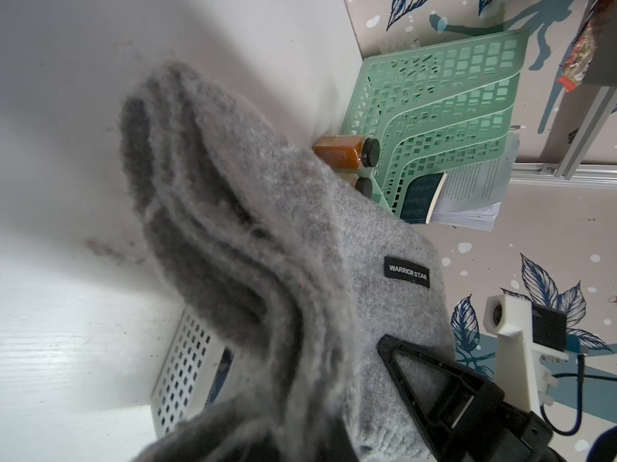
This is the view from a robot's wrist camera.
Question: Estimate the distance between the camera and the spot at pixel 429,47. Round it.
Answer: about 49 centimeters

Question: Which of these is closer to the viewer: the spot at pixel 519,438 or the spot at pixel 356,154?
Answer: the spot at pixel 519,438

Question: Checking: how far is the spot at pixel 382,384 from my camera right now? Round it.
Answer: about 20 centimeters

Question: How far into the scene is the spot at pixel 447,221, counting from the camera? Round it.
Answer: about 59 centimeters

Question: Kindly provide the distance between the spot at pixel 519,438 and the spot at pixel 447,221. Round it.
Answer: about 49 centimeters

Question: Find the depth of the spot at pixel 113,75. Round it.
Answer: about 20 centimeters

Question: Can you tell how far the spot at pixel 98,263 is from the camera? Round it.
Answer: about 22 centimeters

